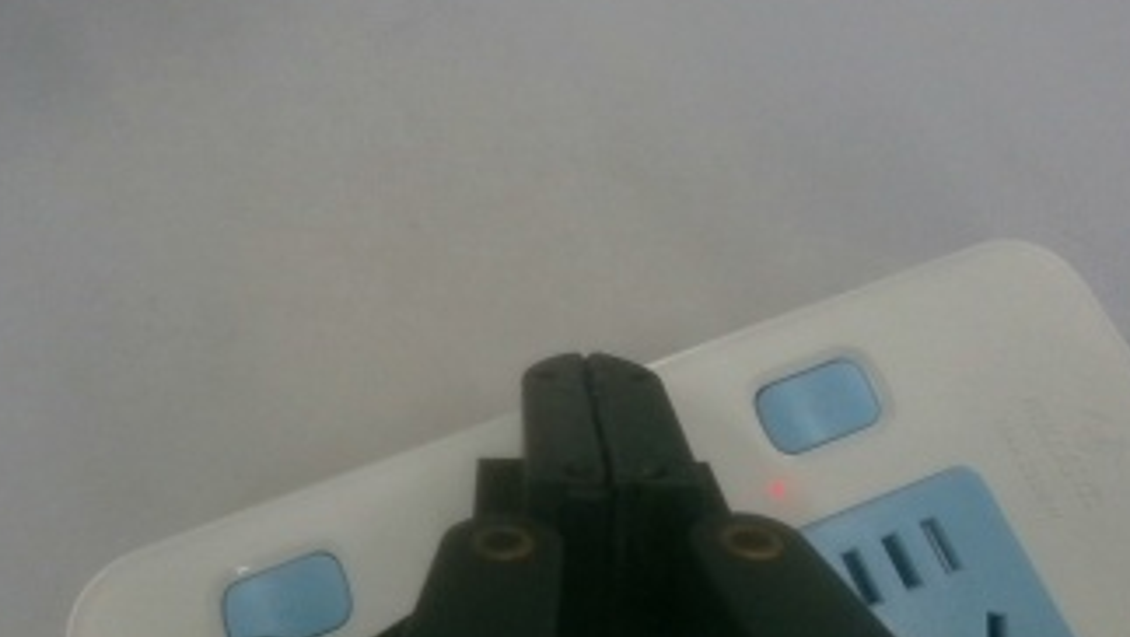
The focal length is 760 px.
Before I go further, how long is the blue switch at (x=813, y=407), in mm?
Approximately 18 mm.

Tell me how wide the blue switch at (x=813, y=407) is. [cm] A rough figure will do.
It measures about 1 cm.

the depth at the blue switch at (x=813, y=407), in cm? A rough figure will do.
Looks like 12 cm.

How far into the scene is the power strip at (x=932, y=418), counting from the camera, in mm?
It's roughly 115 mm from the lens.

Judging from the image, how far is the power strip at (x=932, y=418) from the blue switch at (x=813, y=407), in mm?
18 mm or so.

